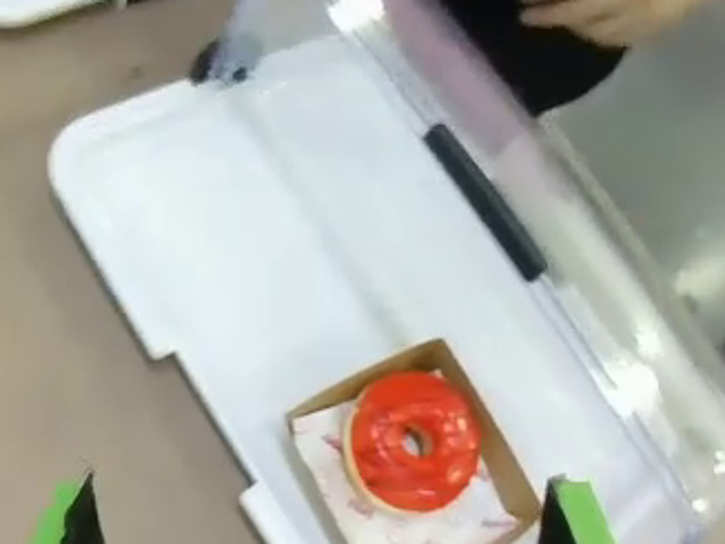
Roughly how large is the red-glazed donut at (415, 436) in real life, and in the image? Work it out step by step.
True span ≈ 8.9 cm
Opposite edges: (405, 509), (419, 374)
Span in pixels = √((419 − 405)² + (509 − 374)²) = 136 px
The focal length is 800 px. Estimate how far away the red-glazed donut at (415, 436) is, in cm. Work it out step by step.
Distance = focal length × true span / span in pixels = 800 × 8.9 / 136 = 52.4 cm
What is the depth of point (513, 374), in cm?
58.0
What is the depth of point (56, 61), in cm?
59.3
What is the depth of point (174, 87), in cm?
57.7
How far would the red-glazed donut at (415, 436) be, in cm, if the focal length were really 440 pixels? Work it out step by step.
Distance = focal length × true span / span in pixels = 440 × 8.9 / 136 = 28.8 cm
